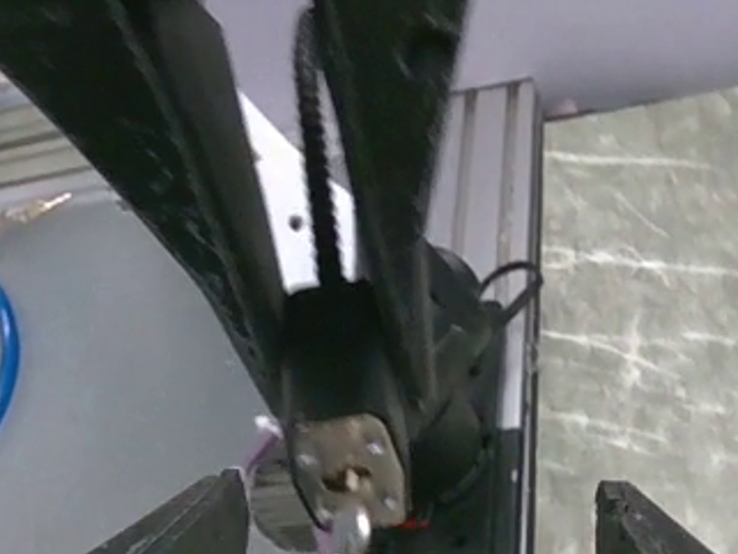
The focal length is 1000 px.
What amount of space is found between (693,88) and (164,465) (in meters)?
0.415

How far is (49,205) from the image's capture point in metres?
0.788

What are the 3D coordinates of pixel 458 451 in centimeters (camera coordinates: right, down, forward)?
(4.3, 8.3, 47.0)

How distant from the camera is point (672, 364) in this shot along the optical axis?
0.503 m

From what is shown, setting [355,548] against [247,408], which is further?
[247,408]

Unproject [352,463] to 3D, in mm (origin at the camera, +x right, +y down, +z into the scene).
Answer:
(-2, 30, 160)

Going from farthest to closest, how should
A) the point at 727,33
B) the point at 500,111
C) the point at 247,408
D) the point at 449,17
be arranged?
the point at 500,111
the point at 727,33
the point at 247,408
the point at 449,17

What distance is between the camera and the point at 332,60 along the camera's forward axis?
13.2 centimetres

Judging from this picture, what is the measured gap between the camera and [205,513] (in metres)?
0.127

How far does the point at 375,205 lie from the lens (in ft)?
0.496

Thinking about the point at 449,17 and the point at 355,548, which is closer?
the point at 449,17

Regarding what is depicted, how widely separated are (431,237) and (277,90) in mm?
176

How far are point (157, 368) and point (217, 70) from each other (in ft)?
1.572

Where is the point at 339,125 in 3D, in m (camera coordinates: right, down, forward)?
(-0.004, -0.021, 0.142)

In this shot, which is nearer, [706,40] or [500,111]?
[706,40]

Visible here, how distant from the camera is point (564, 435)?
499mm

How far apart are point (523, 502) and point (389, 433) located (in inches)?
13.29

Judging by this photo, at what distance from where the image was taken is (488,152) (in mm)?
659

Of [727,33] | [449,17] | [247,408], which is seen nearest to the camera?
[449,17]

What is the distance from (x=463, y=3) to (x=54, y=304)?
632mm

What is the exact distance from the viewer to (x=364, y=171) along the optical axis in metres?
0.146

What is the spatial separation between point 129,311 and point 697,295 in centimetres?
36.8

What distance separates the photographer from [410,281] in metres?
0.163
